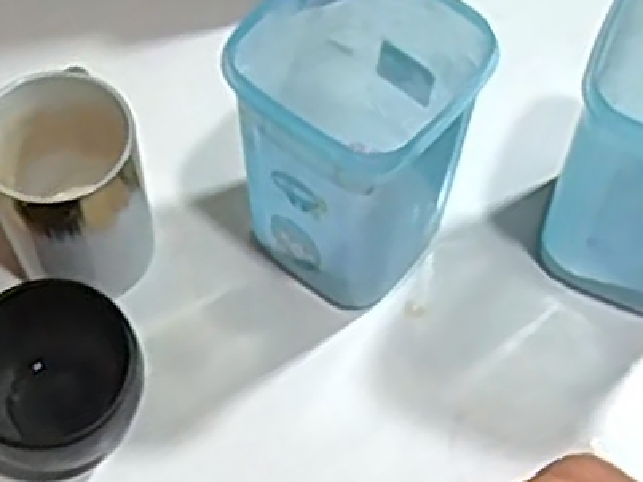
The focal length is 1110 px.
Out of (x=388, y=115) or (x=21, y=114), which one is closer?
(x=21, y=114)

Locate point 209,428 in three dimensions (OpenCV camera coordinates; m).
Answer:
(-0.054, 0.090, 0.534)

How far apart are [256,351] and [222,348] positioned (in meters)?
0.017

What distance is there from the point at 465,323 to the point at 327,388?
8.0cm

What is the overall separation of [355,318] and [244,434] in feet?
0.269

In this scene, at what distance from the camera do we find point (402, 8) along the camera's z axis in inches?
19.67

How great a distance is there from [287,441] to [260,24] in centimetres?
19.7

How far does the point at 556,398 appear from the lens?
21.78 inches

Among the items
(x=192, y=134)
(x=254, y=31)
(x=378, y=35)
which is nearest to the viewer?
(x=254, y=31)

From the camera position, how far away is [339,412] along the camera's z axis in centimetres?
53.8

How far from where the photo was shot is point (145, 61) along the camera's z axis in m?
0.639

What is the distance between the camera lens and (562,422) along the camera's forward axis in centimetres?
54.8

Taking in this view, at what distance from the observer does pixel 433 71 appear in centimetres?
52.0

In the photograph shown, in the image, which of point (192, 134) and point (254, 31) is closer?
point (254, 31)

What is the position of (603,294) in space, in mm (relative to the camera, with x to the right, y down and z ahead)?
(144, 27, 563)

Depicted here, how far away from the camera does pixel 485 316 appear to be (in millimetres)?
566

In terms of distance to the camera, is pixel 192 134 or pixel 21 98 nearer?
pixel 21 98

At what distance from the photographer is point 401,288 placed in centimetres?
56.8

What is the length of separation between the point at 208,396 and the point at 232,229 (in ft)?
0.311

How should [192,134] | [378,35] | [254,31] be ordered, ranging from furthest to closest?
1. [192,134]
2. [378,35]
3. [254,31]

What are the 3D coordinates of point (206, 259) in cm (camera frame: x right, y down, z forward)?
(-6.1, 1.0, 58.7)

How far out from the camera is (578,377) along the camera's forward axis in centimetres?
55.9

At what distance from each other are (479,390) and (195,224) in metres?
0.173
